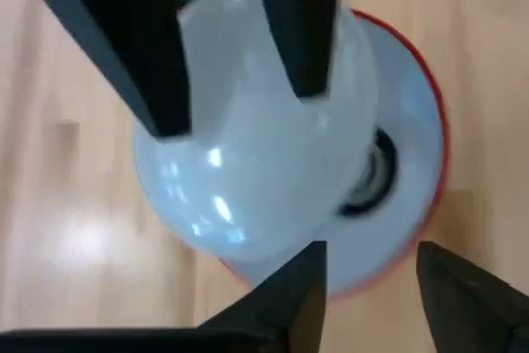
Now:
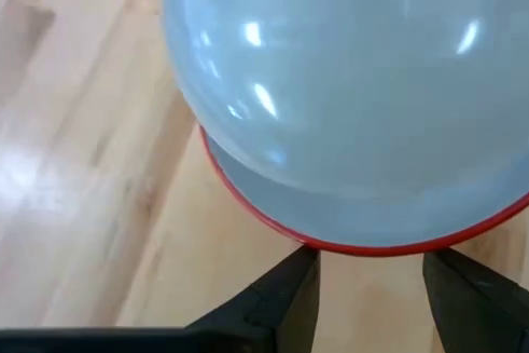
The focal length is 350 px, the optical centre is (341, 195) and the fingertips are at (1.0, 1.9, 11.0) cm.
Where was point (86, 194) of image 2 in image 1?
[142, 259]
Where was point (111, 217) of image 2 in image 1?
[163, 270]
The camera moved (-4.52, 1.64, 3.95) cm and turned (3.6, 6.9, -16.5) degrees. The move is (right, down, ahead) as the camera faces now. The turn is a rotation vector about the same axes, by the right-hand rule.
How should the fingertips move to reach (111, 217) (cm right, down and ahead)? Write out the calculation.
Same point in image 1: (163, 270)
Lens distortion: small
Without the rotation = (163, 270) rotated by (-3.6, -6.9, 16.5) degrees = (85, 235)
Parallax in x = 85 − 111 = -26 px
Pixels from centre = 85 − 341 = -256 px
Depth = (focal length × move right − pixels from centre × move ahead) ÷ parallax = (350 × (-4.52) − (-256) × 3.95) ÷ (-26) = (-1582 − (-1011.2)) ÷ (-26) = -570.8 ÷ (-26) = 22.0 cm
Right of the camera = (x − centre x) × depth ÷ focal length = (111 − 341) × 22.0 ÷ 350 = -14.5 cm
Down from the camera = (y − centre y) × depth ÷ focal length = (217 − 195) × 22.0 ÷ 350 = 1.4 cm
From the fingertips = (right, down, depth) − fingertips = (-14.5, 1.4, 22.0) − (1.0, 1.9, 11.0) = (-15.5, -0.5, 11.0) cm
Between the fingers? no
